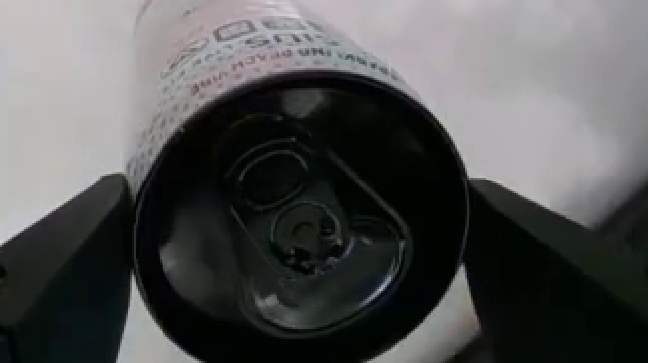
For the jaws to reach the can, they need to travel 0.00 metres to the left, 0.01 metres up and 0.01 metres back.
